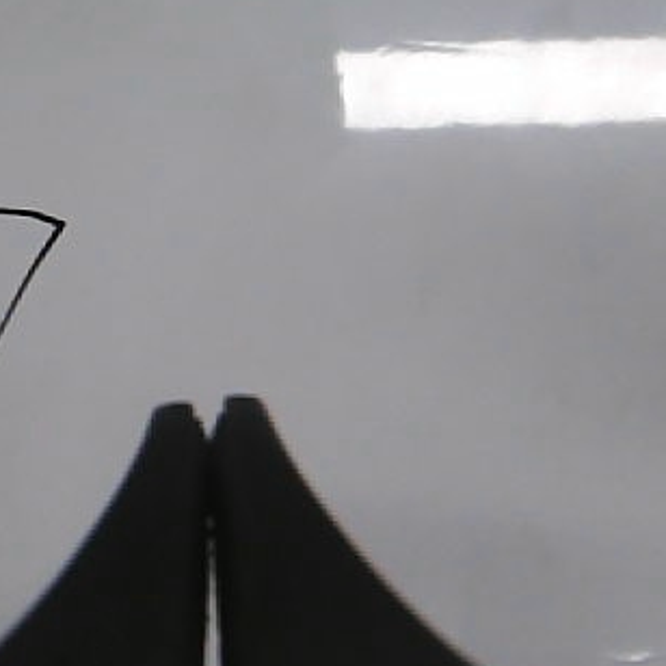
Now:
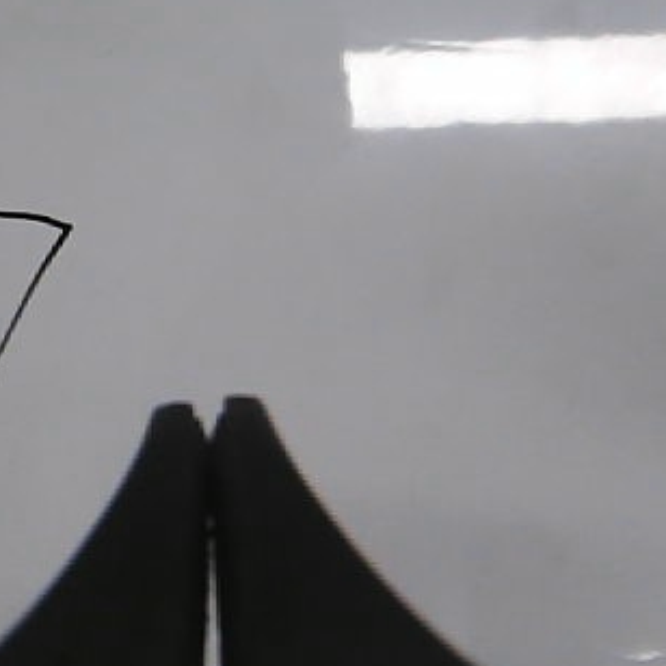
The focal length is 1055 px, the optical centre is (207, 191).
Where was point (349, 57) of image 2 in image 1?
[343, 57]
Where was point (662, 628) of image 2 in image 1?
[651, 629]
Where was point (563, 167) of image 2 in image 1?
[556, 169]
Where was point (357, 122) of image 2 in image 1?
[351, 122]
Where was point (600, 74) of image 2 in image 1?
[594, 77]
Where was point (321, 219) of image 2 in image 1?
[314, 219]
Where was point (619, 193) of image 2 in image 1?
[612, 196]
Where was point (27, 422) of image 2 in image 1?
[18, 419]
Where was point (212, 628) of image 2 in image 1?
on the gripper
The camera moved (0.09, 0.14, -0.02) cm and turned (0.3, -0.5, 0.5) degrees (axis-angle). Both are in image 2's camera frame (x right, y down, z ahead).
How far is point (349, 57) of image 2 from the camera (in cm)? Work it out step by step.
Match in image 1: (343, 57)
Lens distortion: small
Without the rotation = (343, 57) rotated by (-0.3, 0.5, -0.5) degrees = (351, 61)
Disparity in y = 61 − 57 = 4 px, too small to triangulate
Depth ≈ 39.4 cm
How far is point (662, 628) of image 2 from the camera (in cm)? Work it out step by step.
Match in image 1: (651, 629)
Lens distortion: small
Without the rotation = (651, 629) rotated by (-0.3, 0.5, -0.5) degrees = (667, 633)
Disparity in x = 667 − 662 = 5 px, too small to triangulate
Depth ≈ 29.6 cm
